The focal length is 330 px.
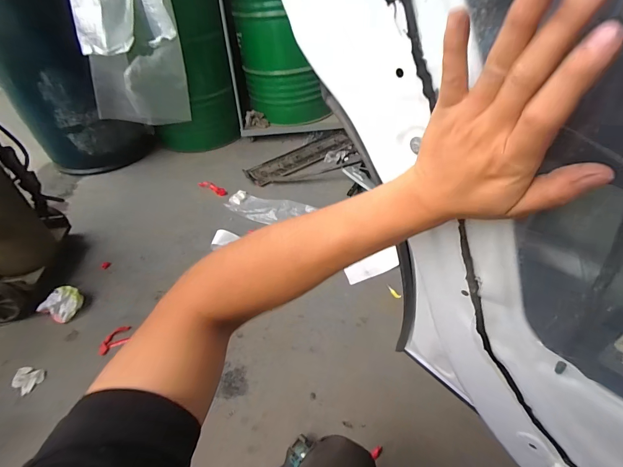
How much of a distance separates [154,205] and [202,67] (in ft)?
2.483

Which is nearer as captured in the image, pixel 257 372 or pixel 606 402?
pixel 606 402

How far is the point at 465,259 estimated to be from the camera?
1.051 feet

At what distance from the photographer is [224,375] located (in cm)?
100.6

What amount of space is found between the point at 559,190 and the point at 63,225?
1.633 m

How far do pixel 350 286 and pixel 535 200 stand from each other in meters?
1.047

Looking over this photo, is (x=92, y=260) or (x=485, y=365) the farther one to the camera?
(x=92, y=260)

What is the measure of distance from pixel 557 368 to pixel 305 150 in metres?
1.754

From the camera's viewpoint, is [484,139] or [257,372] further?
[257,372]

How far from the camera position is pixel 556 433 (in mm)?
344

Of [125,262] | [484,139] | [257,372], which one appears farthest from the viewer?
[125,262]

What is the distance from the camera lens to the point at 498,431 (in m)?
0.414

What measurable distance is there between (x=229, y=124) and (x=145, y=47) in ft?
1.778

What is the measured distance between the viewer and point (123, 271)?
131.4cm

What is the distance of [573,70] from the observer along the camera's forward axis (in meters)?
0.156

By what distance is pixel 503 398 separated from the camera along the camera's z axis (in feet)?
1.229

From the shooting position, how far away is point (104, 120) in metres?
1.743

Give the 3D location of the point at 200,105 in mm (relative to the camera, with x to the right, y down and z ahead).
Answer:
(-602, -698, 1793)

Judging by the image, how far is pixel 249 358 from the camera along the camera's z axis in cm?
103.7

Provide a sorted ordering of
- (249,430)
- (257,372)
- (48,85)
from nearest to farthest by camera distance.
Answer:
(249,430) → (257,372) → (48,85)

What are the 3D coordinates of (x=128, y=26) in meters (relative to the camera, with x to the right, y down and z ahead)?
(-0.785, -0.891, 1.417)

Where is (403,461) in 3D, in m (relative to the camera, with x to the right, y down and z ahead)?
(0.252, 0.629, 0.905)

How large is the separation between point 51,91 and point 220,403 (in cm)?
163.2
